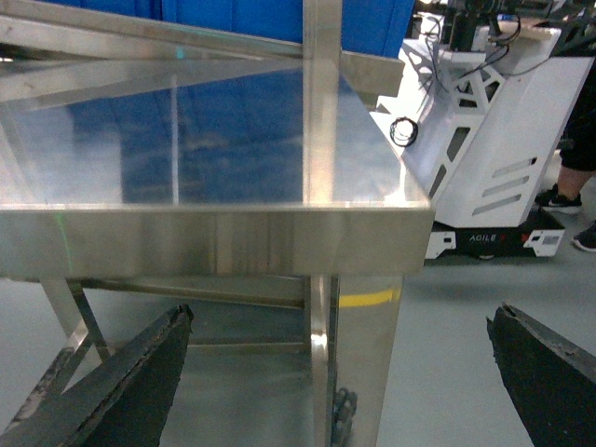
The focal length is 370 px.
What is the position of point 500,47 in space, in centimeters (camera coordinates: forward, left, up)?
(105.6, -56.2, 52.8)

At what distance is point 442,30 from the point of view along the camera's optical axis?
49.71 inches

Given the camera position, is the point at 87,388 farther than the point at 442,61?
No

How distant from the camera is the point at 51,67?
1.936ft

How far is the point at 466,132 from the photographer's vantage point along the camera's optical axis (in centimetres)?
131.2

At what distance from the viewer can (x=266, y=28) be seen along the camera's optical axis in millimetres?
697

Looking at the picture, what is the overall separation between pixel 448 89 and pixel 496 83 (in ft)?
0.540

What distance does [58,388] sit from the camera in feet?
2.571

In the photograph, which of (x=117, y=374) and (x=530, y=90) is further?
(x=530, y=90)

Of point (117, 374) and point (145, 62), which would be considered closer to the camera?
point (117, 374)

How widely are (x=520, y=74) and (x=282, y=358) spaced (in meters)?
1.164

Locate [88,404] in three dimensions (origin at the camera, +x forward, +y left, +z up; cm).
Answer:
(6.7, 3.9, -3.1)

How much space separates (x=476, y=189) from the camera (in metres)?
1.330

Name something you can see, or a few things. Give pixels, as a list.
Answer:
- steel table (214, 237)

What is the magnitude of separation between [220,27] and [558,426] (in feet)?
2.563

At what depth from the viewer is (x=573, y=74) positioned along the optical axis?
1184 mm

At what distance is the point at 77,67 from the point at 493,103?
1.211 meters

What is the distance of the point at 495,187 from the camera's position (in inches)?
52.37
